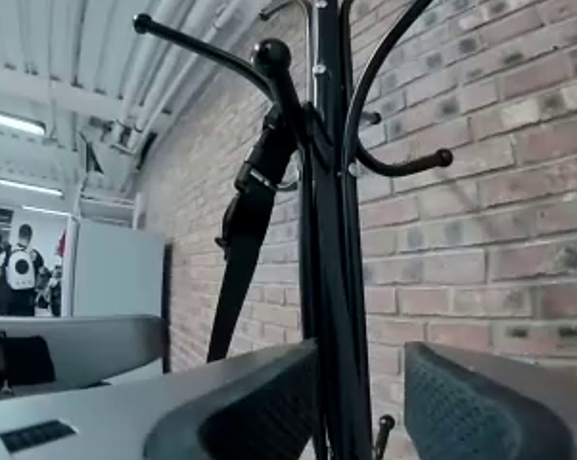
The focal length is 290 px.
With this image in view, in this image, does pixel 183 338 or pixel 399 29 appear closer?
pixel 399 29

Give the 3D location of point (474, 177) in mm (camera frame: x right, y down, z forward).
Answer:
(304, -84, 405)

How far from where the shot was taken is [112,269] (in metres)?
1.564

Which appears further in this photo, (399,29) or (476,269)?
(476,269)

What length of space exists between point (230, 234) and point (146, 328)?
0.071 meters

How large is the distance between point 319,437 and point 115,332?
0.570 feet

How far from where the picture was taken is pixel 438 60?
0.468 meters

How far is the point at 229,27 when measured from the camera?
1438 mm

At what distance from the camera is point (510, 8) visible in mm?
337

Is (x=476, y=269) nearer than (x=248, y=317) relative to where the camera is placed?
Yes

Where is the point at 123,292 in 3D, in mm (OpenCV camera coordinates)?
(-927, 355, 1581)

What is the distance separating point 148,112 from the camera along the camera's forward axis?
226.6 centimetres

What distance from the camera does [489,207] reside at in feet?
1.252

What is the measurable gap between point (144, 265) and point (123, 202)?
1630mm

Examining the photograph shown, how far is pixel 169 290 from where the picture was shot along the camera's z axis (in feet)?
5.820

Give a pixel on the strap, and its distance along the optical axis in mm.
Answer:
[252, 221], 185 mm

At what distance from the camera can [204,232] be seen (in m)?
1.364

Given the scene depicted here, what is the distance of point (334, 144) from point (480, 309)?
1.188 feet
